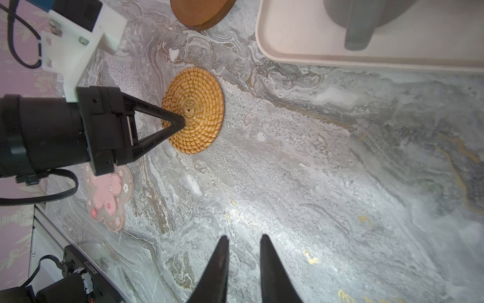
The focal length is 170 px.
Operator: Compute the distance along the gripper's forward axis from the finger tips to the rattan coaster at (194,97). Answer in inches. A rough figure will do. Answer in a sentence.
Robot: The axial distance from the jaws to the rattan coaster at (194,97) is 7 in.
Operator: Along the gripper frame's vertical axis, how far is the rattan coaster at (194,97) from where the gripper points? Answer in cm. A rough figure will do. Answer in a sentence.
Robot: The TCP, moving up or down in the gripper's own frame to center on the rattan coaster at (194,97), needs to go 4 cm up.
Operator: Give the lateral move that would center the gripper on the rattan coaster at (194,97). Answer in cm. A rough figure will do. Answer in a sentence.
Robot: Compared with the fingertips, the rattan coaster at (194,97) sits off to the side by 6 cm left.
